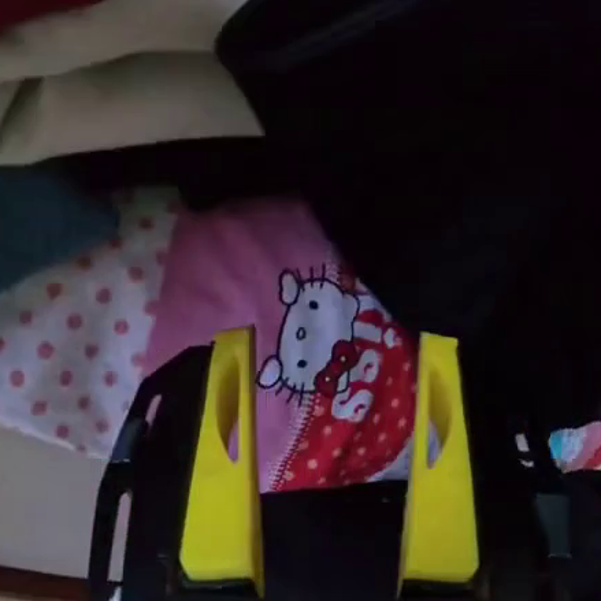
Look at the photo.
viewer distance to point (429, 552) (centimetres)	5.8
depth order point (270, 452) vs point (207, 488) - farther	point (270, 452)
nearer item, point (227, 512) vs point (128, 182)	point (227, 512)
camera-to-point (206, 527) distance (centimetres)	6.5
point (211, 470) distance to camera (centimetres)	7.6
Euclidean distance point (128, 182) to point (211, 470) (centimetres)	18.5
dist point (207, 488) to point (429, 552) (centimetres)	4.6
